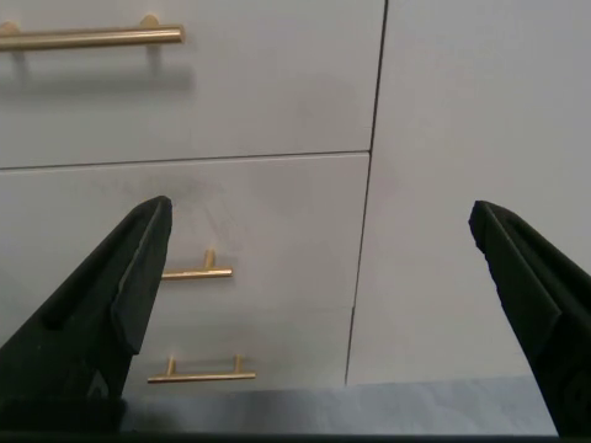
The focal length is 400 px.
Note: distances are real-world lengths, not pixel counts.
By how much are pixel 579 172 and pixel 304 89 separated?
282 mm

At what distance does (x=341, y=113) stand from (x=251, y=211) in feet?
0.415

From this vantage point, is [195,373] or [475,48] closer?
[475,48]

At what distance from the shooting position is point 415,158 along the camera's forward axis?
0.356 meters

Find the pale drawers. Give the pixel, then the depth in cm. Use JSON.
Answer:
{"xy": [150, 111], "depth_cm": 30.3}

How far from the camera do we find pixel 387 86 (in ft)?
1.003

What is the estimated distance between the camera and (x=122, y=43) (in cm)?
23.8

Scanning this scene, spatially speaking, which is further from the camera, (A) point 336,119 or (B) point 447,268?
(B) point 447,268

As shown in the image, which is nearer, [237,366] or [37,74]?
[37,74]

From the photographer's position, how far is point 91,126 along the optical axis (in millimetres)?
306

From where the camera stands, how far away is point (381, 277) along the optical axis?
0.480 metres

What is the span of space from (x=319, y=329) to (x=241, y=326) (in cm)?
10.7

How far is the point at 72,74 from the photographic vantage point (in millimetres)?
277

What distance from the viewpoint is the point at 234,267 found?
1.444 ft

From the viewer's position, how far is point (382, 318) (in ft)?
1.805

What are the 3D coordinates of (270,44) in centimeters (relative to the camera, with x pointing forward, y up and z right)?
(27.5, 12.1, -1.7)

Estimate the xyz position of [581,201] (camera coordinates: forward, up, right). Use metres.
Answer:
(0.412, 0.021, 0.295)

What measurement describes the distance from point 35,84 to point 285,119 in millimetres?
179
